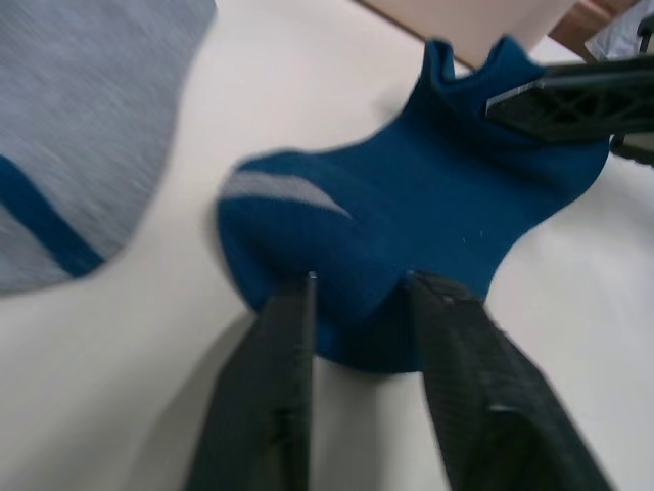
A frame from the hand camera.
<question>Quick one: the point at x=452, y=337 or the point at x=98, y=152, which is farther out from the camera? Reply in plain English.</question>
<answer>the point at x=98, y=152</answer>
<question>Between the point at x=185, y=32 and the point at x=79, y=474, which is further from where the shot was taken? Reply in plain English.</question>
<answer>That would be the point at x=185, y=32.</answer>
<question>What distance separates the point at x=347, y=322 from the camera? (in m) Reply in plain English.</question>
<answer>The point at x=347, y=322 sits about 0.10 m away.</answer>
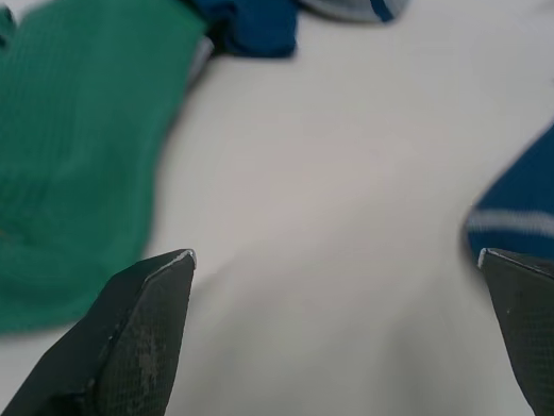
<question>Quick one: the point at x=432, y=229 or the point at x=532, y=308, which is farther out from the camera? Reply in plain English.</question>
<answer>the point at x=432, y=229</answer>
<question>Between the point at x=130, y=394 and the point at x=48, y=59, which is further from where the shot was taken? Reply in plain English.</question>
<answer>That would be the point at x=48, y=59.</answer>
<question>What distance separates the point at x=249, y=362 from the camera? (in m) Reply in plain English.</question>
<answer>The point at x=249, y=362 sits about 0.12 m away.</answer>
